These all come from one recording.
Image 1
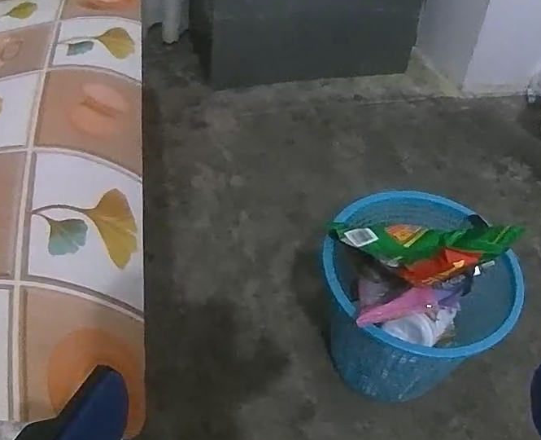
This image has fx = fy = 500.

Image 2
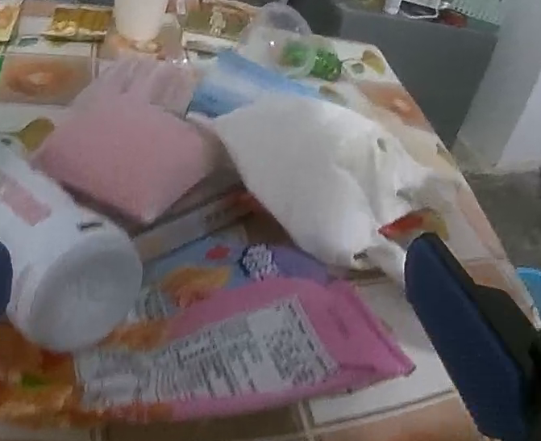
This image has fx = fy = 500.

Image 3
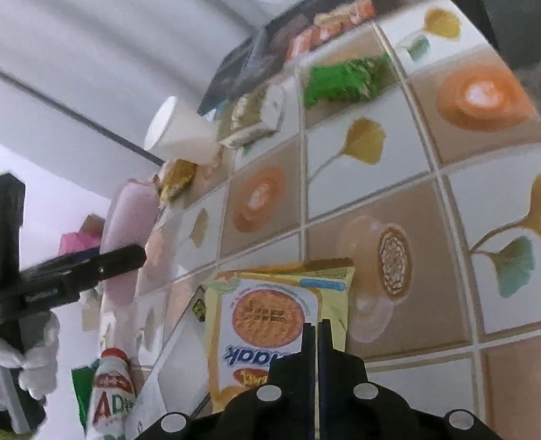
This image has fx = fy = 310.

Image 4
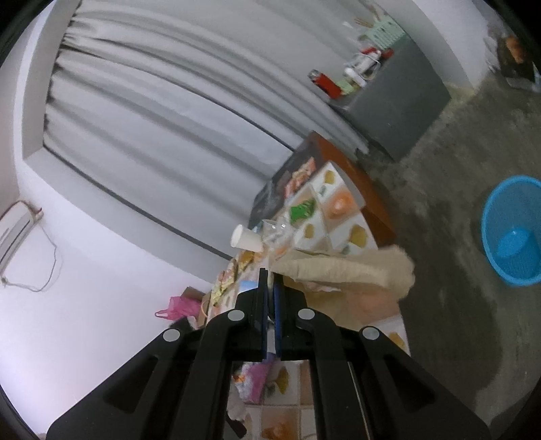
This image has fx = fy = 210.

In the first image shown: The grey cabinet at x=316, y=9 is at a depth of 110.8cm.
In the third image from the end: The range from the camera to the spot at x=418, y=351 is 28.9cm.
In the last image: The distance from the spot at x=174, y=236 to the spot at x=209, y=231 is 29.4cm.
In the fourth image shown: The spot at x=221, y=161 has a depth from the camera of 115.1cm.
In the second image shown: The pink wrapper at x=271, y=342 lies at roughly 24.2cm from the camera.
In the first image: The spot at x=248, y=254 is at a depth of 85.4cm.
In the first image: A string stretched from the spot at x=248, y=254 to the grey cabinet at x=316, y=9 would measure 62.5cm.
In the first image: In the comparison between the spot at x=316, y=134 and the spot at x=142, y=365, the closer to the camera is the spot at x=142, y=365.
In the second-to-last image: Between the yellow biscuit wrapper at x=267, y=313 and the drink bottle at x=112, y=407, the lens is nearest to the yellow biscuit wrapper.
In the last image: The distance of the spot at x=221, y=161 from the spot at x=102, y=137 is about 91.1cm.
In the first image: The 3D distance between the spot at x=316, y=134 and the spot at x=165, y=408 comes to 68.7cm.
